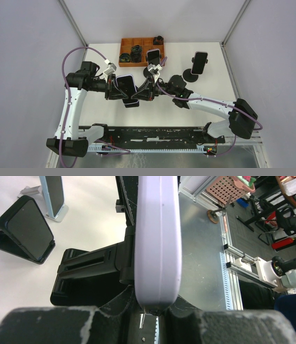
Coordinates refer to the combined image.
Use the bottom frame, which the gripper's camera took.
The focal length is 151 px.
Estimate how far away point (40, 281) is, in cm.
35.9
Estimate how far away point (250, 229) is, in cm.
321.0
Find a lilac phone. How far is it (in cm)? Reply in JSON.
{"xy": [159, 246], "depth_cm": 7.3}
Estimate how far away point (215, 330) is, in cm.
3.4
